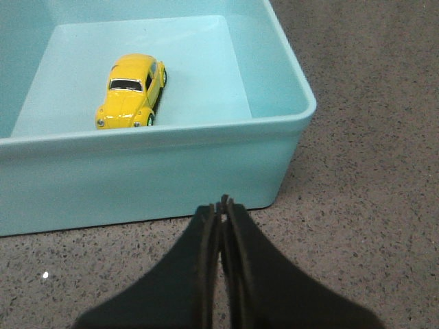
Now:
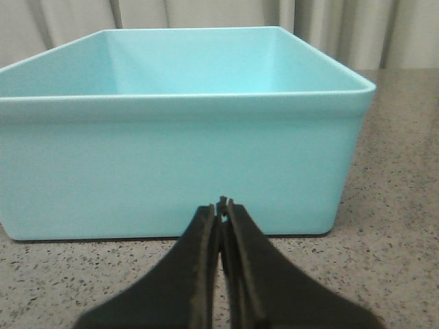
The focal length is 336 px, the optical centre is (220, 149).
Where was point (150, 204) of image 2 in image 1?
[105, 206]
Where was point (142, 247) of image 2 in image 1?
[104, 234]
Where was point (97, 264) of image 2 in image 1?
[65, 257]
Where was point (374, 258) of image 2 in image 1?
[307, 228]
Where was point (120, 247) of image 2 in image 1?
[84, 236]
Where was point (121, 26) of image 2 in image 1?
out of view
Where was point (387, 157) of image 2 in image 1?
[336, 102]
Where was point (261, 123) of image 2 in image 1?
[204, 145]
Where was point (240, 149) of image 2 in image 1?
[186, 164]
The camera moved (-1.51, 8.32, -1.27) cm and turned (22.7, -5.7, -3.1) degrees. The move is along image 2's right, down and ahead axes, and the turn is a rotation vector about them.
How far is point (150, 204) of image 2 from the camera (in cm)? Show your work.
Same point in image 1: (105, 206)
Lens distortion: small
Without the rotation = (105, 206) rotated by (-22.7, 5.7, 3.1) degrees = (119, 350)
Shift in y = 350 - 204 = 146 px
Pixels from centre = 350 - 149 = 201 px
Depth = (focal length * move down - pixels from centre * move ahead) / shift = (336 * 8.32 - 201 * (-1.27)) / 146 = (2795.52 - (-255.27)) / 146 = 3050.79 / 146 = 20.9 cm
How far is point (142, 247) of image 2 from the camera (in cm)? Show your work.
Same point in image 1: (104, 234)
Lens distortion: small
Without the rotation = (104, 234) rotated by (-22.7, 5.7, 3.1) degrees = (112, 388)
Shift in y = 388 - 247 = 141 px
Pixels from centre = 388 - 149 = 239 px
Depth = (focal length * move down - pixels from centre * move ahead) / shift = (336 * 8.32 - 239 * (-1.27)) / 141 = (2795.52 - (-303.53)) / 141 = 3099.05 / 141 = 22.0 cm
